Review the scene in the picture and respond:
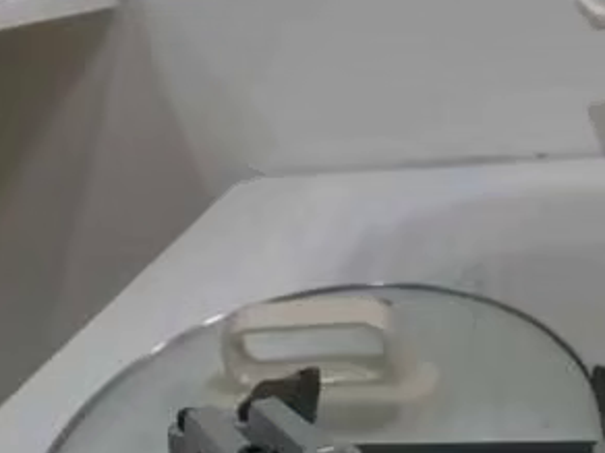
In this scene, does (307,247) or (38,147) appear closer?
(307,247)

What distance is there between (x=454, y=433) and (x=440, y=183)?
14.31 inches

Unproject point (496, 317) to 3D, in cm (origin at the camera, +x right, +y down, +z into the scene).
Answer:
(11.9, 5.6, 40.4)

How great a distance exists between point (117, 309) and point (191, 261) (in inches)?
3.06

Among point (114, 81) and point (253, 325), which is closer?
point (253, 325)

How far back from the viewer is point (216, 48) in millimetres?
719

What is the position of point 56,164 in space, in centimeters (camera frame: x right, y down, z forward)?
(-26.8, -7.0, 81.5)

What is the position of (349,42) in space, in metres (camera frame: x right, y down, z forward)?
(0.048, -0.184, 0.680)

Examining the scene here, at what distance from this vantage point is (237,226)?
0.64 meters

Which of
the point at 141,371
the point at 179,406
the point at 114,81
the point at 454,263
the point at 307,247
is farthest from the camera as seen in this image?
the point at 114,81

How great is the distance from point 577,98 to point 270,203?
31.9cm

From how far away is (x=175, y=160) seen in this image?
78.0 cm

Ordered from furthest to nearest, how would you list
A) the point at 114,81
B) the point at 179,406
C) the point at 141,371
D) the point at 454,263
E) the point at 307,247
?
the point at 114,81 > the point at 307,247 > the point at 454,263 > the point at 141,371 > the point at 179,406

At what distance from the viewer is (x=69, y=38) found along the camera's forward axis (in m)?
0.76

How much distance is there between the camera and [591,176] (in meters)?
0.60

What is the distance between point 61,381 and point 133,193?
15.21 inches

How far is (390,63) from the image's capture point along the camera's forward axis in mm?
677

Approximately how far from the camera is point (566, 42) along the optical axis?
0.62 meters

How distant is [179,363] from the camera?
432mm

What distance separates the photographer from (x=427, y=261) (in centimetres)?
50.4

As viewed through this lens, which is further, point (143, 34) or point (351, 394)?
point (143, 34)

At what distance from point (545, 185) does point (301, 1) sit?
0.982 feet

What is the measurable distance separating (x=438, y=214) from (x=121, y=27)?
38.9cm
